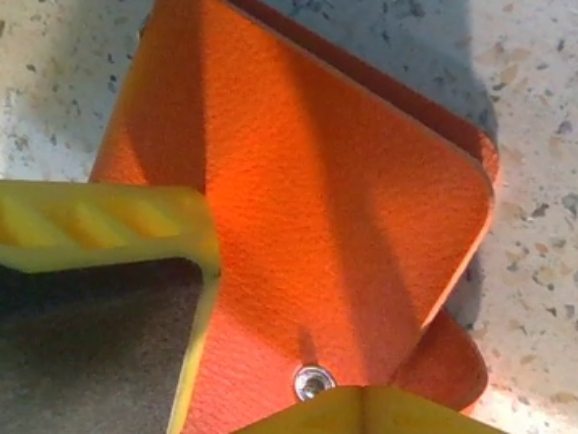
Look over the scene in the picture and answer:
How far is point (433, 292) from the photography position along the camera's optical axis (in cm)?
9.8

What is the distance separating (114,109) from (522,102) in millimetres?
77

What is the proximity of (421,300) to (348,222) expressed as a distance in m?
0.02

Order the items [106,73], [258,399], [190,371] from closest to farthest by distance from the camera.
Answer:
[190,371]
[258,399]
[106,73]

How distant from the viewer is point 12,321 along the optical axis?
5.8 centimetres

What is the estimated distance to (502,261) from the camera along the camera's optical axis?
0.342 feet

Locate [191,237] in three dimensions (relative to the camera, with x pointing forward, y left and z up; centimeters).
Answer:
(9.4, 1.4, -0.3)

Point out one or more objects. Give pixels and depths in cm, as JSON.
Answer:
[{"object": "small metal snap stud", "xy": [310, 381], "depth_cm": 11.2}]

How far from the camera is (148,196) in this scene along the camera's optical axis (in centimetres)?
10.0

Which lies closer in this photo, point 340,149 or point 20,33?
point 340,149

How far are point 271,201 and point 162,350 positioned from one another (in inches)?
1.34

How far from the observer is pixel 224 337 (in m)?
0.12

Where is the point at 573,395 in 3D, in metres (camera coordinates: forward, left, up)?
(0.103, -0.048, -0.030)

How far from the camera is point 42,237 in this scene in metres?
0.07

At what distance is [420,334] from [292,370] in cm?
2.5

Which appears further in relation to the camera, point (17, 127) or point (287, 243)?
point (17, 127)

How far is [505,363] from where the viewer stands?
108 mm

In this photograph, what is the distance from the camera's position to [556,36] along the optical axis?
0.303 feet
